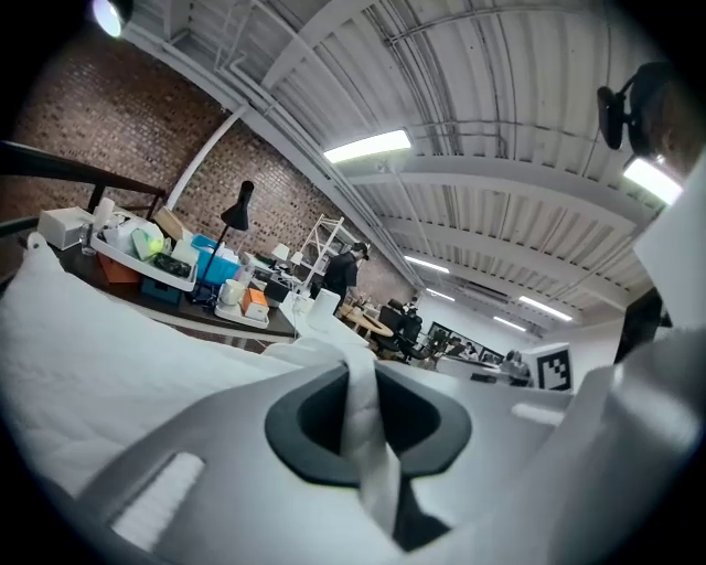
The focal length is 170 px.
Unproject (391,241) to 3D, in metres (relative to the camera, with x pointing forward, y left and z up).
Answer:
(4.102, -0.840, 0.938)

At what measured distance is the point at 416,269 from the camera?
16.474 ft

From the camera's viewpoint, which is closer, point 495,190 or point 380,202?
point 495,190

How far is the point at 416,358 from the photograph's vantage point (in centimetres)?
311.3

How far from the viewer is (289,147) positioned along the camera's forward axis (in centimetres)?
215.8

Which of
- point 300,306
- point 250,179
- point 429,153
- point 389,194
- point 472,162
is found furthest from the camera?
point 389,194

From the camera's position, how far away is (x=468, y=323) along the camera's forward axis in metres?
4.338

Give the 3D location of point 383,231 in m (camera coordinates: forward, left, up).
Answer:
(3.784, -0.598, 1.100)

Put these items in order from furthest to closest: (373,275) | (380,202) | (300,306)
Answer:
(373,275) → (380,202) → (300,306)

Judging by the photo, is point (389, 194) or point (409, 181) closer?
point (409, 181)

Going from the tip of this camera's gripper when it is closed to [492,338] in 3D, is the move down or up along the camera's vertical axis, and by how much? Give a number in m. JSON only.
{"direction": "down", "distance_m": 1.658}

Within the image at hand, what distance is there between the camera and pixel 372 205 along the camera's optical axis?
12.344ft

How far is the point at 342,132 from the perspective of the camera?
200.2 cm

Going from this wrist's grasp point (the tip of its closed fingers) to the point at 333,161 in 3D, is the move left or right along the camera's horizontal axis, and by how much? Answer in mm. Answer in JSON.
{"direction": "left", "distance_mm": 315}

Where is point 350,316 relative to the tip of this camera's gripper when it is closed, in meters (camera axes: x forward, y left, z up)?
(1.868, 0.097, -0.403)

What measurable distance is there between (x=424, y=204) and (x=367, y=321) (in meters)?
2.295

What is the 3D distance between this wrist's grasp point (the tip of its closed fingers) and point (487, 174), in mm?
2066

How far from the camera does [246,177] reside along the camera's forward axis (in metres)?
1.945

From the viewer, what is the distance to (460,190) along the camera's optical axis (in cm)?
201.8

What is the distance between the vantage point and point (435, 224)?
3.179 metres

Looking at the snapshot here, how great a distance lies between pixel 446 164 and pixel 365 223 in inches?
97.58

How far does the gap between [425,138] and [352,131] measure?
103.8 centimetres

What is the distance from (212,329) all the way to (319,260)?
2.157 metres

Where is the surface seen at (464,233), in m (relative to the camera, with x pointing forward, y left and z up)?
(2.786, -2.023, 0.849)

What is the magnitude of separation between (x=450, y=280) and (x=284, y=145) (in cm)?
519.7

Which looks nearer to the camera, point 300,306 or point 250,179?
point 300,306

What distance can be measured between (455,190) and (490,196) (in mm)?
513
